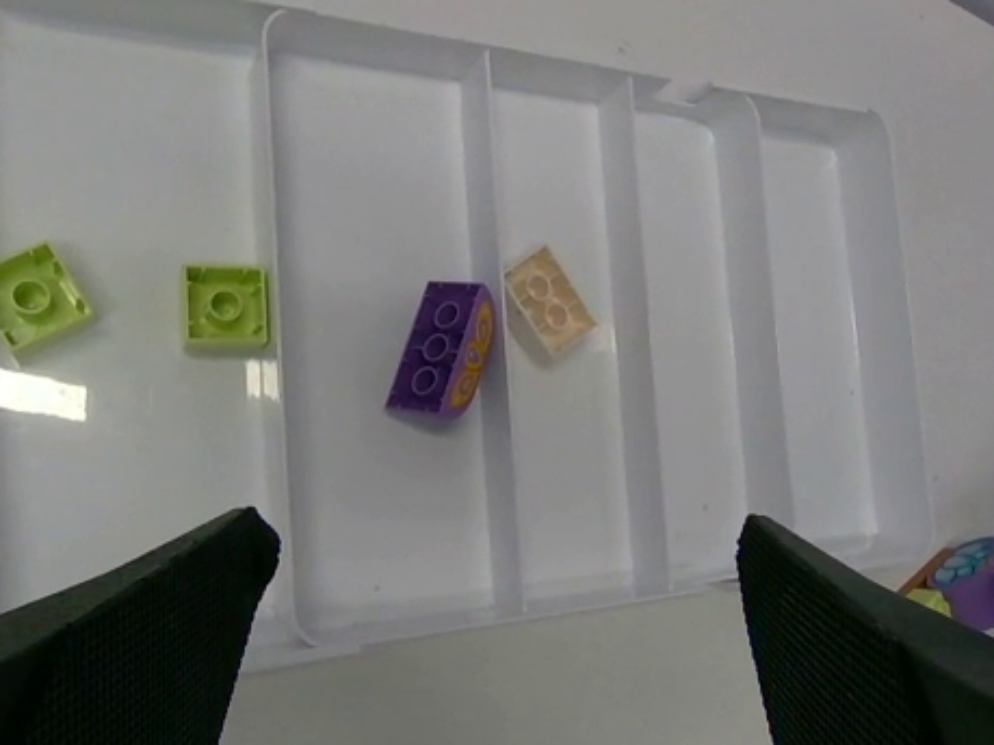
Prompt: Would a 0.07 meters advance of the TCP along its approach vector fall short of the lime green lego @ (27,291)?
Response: yes

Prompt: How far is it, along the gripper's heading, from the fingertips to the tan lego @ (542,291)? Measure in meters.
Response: 0.229

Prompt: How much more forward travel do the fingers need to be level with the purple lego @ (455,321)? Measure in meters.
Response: 0.192

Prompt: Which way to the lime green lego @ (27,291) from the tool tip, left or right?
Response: left

